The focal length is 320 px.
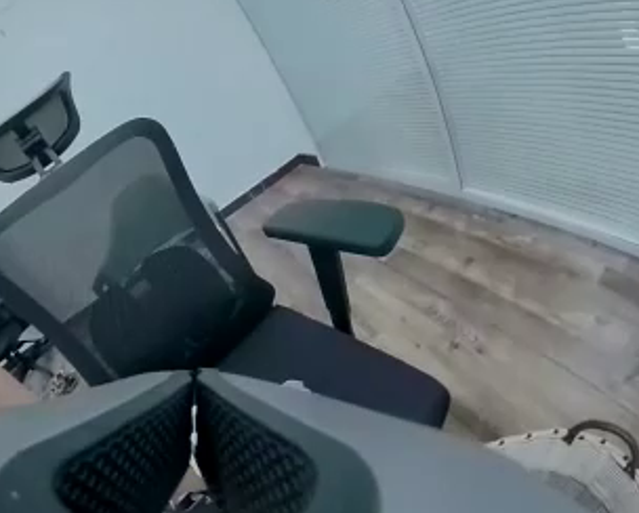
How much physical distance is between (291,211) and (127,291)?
0.403 metres

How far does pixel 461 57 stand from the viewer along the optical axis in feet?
3.430

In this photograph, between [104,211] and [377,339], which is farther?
[377,339]

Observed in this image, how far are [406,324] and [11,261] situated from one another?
3.930 ft

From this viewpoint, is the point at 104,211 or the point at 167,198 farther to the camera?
the point at 167,198

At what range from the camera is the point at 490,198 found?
1402 millimetres

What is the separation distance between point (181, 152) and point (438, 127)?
1579 mm

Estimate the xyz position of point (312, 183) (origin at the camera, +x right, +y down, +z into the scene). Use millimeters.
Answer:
(-39, -506, 2243)

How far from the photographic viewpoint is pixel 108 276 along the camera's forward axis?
23.07 inches

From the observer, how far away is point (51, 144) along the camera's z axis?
1.804ft

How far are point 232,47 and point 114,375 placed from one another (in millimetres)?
2108

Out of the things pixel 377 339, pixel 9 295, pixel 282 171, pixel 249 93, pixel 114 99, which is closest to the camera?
pixel 9 295

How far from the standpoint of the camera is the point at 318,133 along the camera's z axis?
7.069ft

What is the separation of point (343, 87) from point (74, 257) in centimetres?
156.2

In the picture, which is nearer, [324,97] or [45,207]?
[45,207]

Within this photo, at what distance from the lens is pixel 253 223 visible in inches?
83.32

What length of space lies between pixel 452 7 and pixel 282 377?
1216 mm

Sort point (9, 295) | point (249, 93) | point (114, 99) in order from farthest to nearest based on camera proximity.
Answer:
point (249, 93) → point (114, 99) → point (9, 295)

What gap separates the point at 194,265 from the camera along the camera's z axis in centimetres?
67.4

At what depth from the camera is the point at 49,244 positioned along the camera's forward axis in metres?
0.509

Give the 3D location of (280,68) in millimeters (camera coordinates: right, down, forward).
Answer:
(-194, -1249, 1920)

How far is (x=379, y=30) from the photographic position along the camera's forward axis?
3.887 ft

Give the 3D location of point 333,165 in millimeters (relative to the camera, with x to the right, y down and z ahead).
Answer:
(115, -646, 2278)
